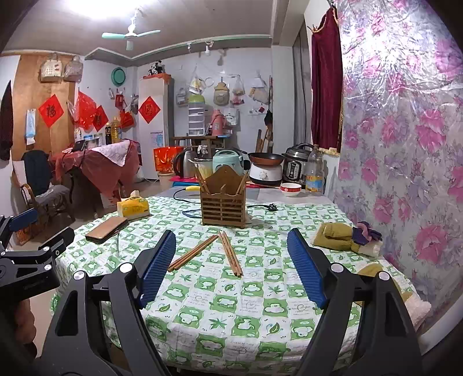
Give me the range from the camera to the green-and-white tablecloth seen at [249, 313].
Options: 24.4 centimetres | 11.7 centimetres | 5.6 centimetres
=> 24.4 centimetres
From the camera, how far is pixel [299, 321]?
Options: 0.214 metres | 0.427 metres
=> 0.214 metres
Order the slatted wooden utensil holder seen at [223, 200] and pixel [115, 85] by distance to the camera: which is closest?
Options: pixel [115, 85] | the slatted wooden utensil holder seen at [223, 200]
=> the slatted wooden utensil holder seen at [223, 200]
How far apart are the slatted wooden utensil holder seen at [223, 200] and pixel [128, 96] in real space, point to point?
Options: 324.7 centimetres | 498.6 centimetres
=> 324.7 centimetres
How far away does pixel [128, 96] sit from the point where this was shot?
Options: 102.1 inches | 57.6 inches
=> 102.1 inches
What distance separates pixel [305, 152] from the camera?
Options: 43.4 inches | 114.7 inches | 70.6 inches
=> 43.4 inches
